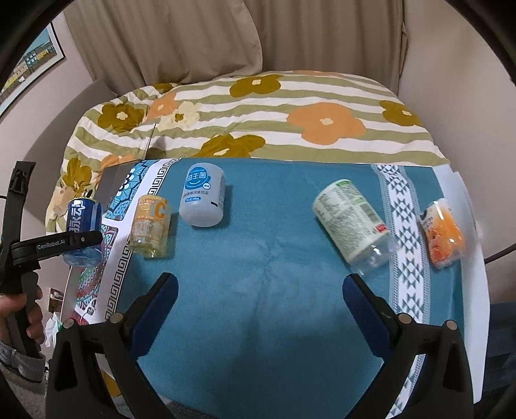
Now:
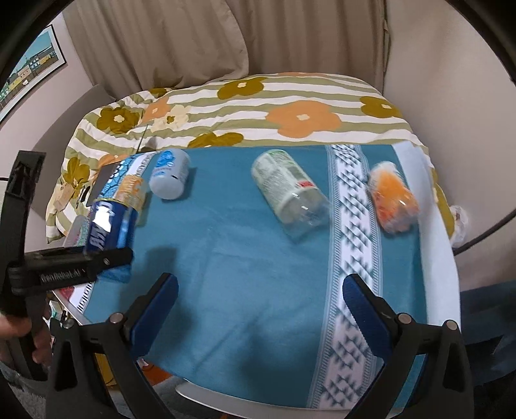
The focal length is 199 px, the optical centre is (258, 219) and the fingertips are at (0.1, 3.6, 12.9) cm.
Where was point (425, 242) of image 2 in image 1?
[467, 278]
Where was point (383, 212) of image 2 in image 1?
[438, 251]
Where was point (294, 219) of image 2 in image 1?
[362, 261]
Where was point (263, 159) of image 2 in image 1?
[331, 192]
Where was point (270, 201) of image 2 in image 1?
[339, 243]
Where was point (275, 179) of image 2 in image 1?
[349, 219]
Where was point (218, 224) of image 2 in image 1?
[271, 262]
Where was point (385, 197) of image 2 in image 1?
[441, 236]
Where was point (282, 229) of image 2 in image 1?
[348, 270]
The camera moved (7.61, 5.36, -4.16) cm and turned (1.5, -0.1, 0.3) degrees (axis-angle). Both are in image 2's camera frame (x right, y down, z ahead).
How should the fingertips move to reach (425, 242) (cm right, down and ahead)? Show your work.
In image 1: (467, 278)
Lens distortion: too large to triangulate
Depth by eye ≈ 18.2 cm
Right of the camera ≈ 21.1 cm
Down from the camera ≈ 2.9 cm
Offset = (right, down, depth) - fingertips = (21.1, 2.9, 18.2) - (0.1, 3.6, 12.9) = (21.0, -0.7, 5.3) cm
If I closed now, would that point be between the fingertips? no
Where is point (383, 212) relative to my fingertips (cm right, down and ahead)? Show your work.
In image 1: (438, 251)
Lens distortion: too large to triangulate
Depth by eye ≈ 21.6 cm
Right of the camera ≈ 15.9 cm
Down from the camera ≈ -0.8 cm
Offset = (right, down, depth) - fingertips = (15.9, -0.8, 21.6) - (0.1, 3.6, 12.9) = (15.8, -4.4, 8.7) cm
If I closed now, would that point be between the fingertips? no
